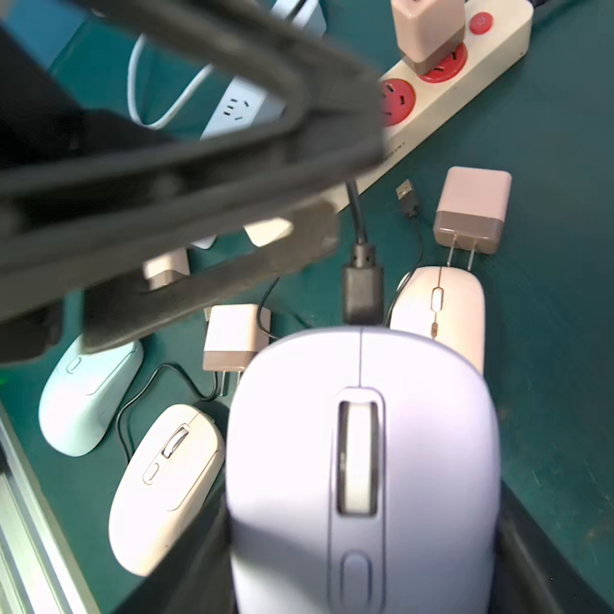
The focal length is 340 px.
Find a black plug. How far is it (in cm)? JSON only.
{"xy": [362, 294], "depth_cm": 9.2}
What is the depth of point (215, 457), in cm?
23.4
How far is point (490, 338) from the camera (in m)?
0.220
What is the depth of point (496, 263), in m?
0.231
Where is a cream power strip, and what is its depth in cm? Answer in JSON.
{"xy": [446, 80], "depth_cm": 24.0}
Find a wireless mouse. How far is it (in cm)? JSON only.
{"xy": [360, 467], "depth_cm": 6.7}
